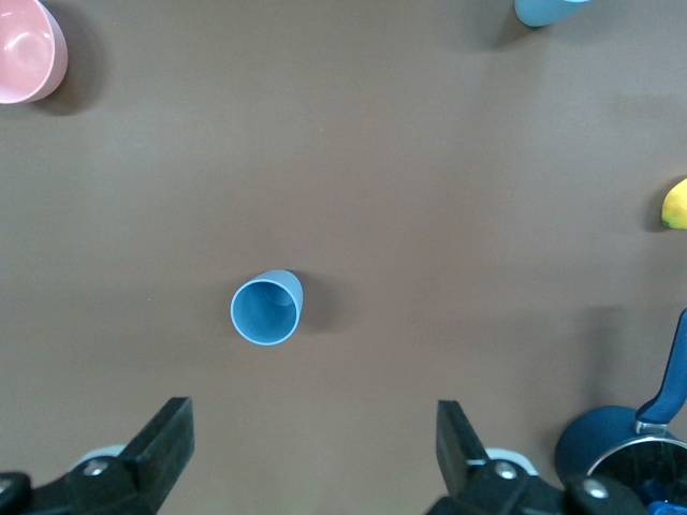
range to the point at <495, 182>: 53.0 cm
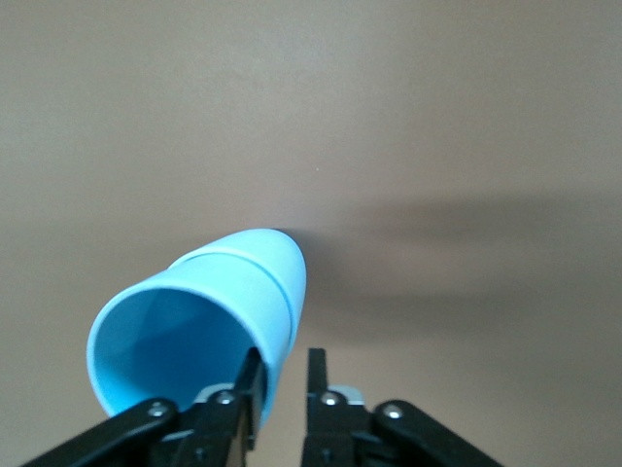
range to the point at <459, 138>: 25.3 cm
